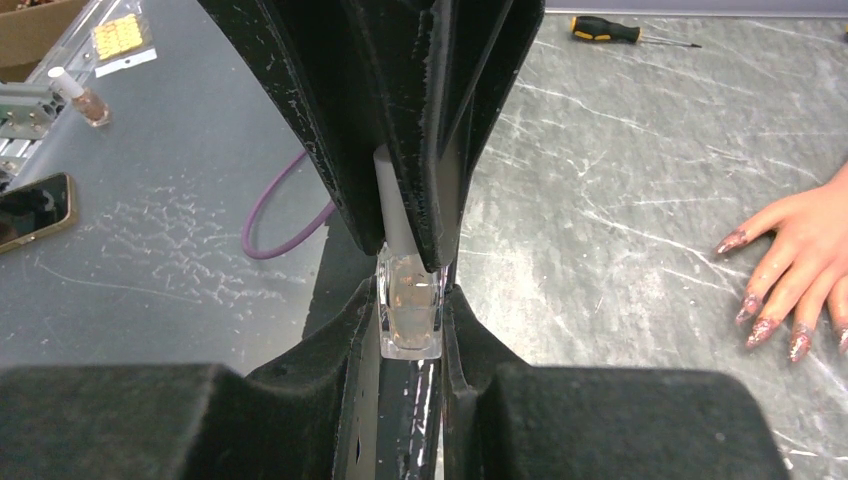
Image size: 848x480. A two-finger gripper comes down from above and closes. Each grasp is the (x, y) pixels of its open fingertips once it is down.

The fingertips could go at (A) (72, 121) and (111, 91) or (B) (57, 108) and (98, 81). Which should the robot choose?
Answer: B

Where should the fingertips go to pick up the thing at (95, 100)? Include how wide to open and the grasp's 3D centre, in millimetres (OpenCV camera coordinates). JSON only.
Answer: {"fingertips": [[60, 105], [95, 84]], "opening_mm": 43, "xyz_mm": [-409, -165, 496]}

